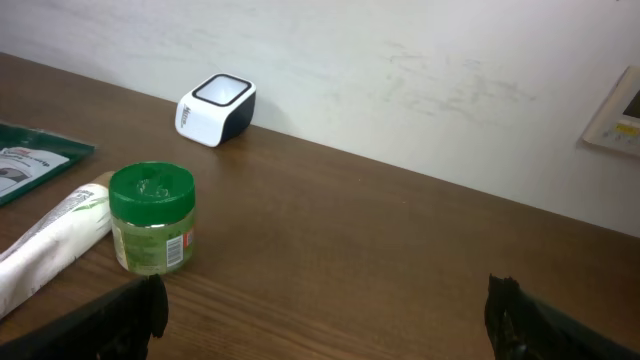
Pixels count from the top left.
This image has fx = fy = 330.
Depth estimate for the spot at pixel (16, 268), please. Use a full sentence.
Answer:
The spot at pixel (16, 268) lies at roughly 8.8 in from the camera.
Say whether the spot at pixel (64, 25) sits closer to the lens than the spot at pixel (602, 281) does.
Answer:
no
ok so the spot at pixel (34, 78) and the spot at pixel (81, 205), which one is further away from the camera in this shot
Use a full sentence.
Answer:
Given the spot at pixel (34, 78) and the spot at pixel (81, 205), the farther one from the lens is the spot at pixel (34, 78).
From the viewpoint of this shot, is the spot at pixel (613, 111) under 40 in away?
Answer:
yes
Checking: how far is the spot at pixel (483, 138) from my camera right now? Use a full sentence.
Answer:
The spot at pixel (483, 138) is at a depth of 22.4 in.
